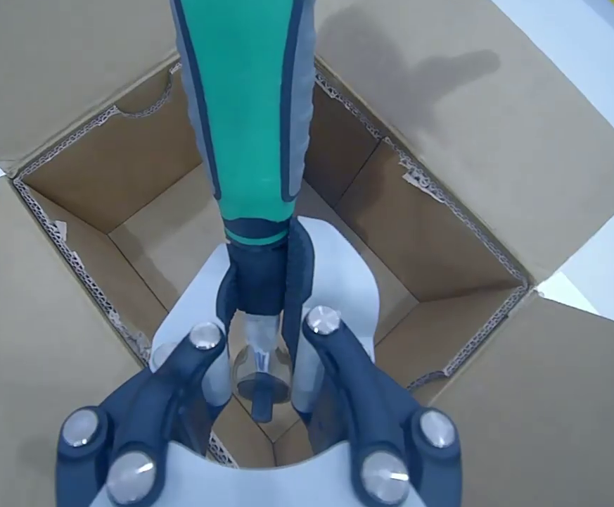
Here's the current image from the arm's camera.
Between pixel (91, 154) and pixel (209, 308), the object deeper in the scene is pixel (91, 154).
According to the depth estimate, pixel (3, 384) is 17.5 cm from the camera.
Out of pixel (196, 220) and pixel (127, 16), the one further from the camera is pixel (196, 220).
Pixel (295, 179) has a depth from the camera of 9.3 cm.
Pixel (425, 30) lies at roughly 24.7 cm from the camera.
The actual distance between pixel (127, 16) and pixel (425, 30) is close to 21.8 cm.
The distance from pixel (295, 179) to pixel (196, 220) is 31.2 cm.
